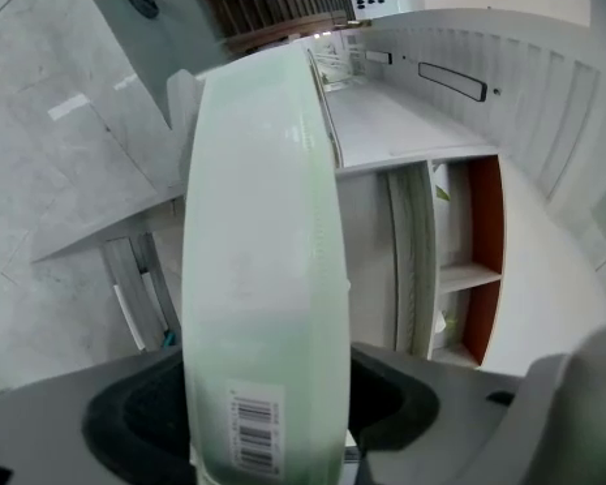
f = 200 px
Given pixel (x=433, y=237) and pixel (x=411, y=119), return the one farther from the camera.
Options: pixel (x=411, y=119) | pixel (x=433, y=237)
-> pixel (x=411, y=119)
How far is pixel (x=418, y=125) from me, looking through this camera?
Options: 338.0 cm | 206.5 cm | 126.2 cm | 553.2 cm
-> 206.5 cm
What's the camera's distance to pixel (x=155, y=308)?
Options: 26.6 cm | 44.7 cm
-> 44.7 cm
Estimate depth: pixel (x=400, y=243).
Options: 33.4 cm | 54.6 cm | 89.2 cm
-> 54.6 cm
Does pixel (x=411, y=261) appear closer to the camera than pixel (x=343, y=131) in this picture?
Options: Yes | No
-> Yes
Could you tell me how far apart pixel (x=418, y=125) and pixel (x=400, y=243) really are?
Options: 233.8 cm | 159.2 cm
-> 233.8 cm
